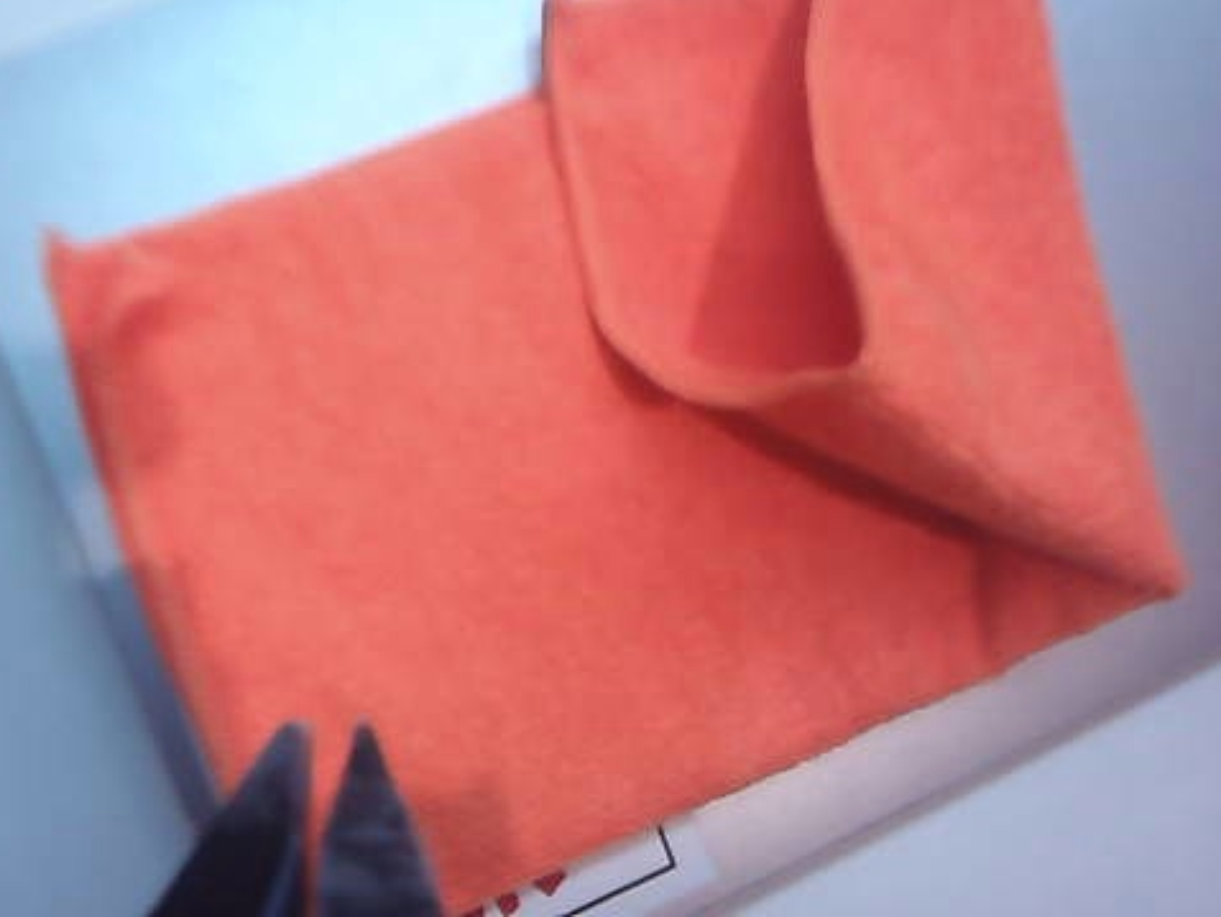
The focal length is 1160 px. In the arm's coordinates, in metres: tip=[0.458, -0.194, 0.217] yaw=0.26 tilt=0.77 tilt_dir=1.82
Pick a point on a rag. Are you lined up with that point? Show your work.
Rag: at (624, 432)
Spot straight below the gripper: (376, 682)
Offset right in the picture ~ 0.051 m
Offset up in the picture ~ 0.053 m
Picture right, in the arm's axes = (cos(yaw), sin(yaw)) = (cos(0.26), sin(0.26)) = (0.966, 0.257)
Picture up, in the arm's axes = (-sin(yaw), cos(yaw)) = (-0.257, 0.966)
Move = offset right * picture right + offset up * picture up = 0.051 * (0.966, 0.257) + 0.053 * (-0.257, 0.966) = (0.036, 0.064) m
Target = tip + move = (0.458, -0.194) + (0.036, 0.064) = (0.494, -0.130) m
Length of the move = sqrt(0.036**2 + 0.064**2) = 0.073 m
Lined up (within 0.02 m)? 0.073 >= 0.02, so no
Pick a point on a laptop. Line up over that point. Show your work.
Laptop: at (243, 26)
Spot straight below the gripper: (376, 682)
Offset right in the picture ~ -0.036 m
Offset up in the picture ~ 0.143 m
Picture right, in the arm's axes = (cos(yaw), sin(yaw)) = (cos(0.26), sin(0.26)) = (0.966, 0.257)
Picture up, in the arm's axes = (-sin(yaw), cos(yaw)) = (-0.257, 0.966)
Move = offset right * picture right + offset up * picture up = -0.036 * (0.966, 0.257) + 0.143 * (-0.257, 0.966) = (-0.072, 0.129) m
Target = tip + move = (0.458, -0.194) + (-0.072, 0.129) = (0.386, -0.065) m
Length of the move = sqrt((-0.072)**2 + 0.129**2) = 0.148 m
Lined up before the move (within 0.02 m)? 0.148 >= 0.02, so no
